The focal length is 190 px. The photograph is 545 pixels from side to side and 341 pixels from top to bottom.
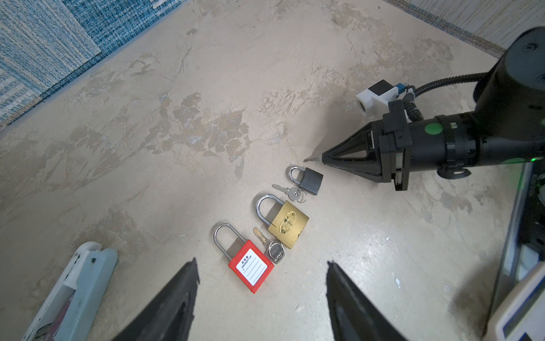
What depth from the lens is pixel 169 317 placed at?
6.9 centimetres

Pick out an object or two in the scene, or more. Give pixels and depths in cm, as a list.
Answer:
- small black padlock (311, 180): 28.7 cm
- red plastic-bodied padlock (250, 267): 23.6 cm
- silver-headed key (274, 250): 26.0 cm
- brass padlock (290, 224): 25.7 cm
- thin grey metal blade (311, 158): 31.1 cm
- small ringed silver key (290, 192): 29.0 cm

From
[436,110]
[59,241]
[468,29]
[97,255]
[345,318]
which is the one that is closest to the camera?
[345,318]

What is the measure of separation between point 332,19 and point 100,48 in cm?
49.2

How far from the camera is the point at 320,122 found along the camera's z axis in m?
0.34

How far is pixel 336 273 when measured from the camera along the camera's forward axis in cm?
8.2

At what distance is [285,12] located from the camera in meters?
0.43

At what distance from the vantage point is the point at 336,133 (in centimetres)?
33.0

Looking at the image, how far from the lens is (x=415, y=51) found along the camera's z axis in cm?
40.6

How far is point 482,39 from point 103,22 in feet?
2.70

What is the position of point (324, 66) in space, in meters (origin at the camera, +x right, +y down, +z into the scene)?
(0.126, -0.182, 0.380)

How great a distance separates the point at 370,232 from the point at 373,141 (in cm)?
12.5

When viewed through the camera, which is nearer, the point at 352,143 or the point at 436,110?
the point at 352,143

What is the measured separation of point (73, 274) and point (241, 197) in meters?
0.21

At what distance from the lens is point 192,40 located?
391 millimetres

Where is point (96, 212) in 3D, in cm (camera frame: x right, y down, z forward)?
(-23.3, 6.3, 27.0)

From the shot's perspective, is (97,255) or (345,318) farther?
(97,255)

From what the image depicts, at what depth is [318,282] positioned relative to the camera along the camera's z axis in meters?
0.25
